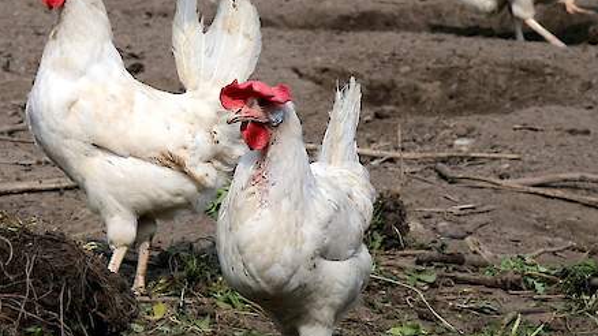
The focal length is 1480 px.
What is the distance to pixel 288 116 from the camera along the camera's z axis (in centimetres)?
457

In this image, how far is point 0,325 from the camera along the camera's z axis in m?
4.24

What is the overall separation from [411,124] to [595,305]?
247 centimetres

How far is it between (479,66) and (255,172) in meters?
4.75

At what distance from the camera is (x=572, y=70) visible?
357 inches

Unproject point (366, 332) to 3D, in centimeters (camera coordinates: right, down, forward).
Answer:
(25, 61, 556)

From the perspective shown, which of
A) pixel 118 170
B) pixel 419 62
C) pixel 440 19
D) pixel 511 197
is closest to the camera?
pixel 118 170

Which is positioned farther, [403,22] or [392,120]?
[403,22]

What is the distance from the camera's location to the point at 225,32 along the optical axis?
5847mm

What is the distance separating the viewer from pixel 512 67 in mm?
9103

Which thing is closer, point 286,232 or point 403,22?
point 286,232

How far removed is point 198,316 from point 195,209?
18.6 inches

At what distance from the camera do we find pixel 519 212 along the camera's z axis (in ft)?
22.6

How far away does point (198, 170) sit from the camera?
5723 millimetres

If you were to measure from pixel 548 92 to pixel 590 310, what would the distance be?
3118 mm

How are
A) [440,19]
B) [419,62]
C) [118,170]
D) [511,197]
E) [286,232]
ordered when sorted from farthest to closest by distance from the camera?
[440,19]
[419,62]
[511,197]
[118,170]
[286,232]

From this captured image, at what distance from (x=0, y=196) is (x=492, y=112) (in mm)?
3117

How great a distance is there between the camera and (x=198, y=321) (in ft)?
18.2

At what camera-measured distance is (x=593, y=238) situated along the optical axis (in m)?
6.66

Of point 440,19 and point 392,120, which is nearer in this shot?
point 392,120

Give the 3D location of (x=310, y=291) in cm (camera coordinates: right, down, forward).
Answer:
(3, 38, 461)

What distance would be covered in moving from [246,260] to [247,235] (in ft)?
0.25

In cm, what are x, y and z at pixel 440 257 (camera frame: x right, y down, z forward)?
(59, 37, 623)
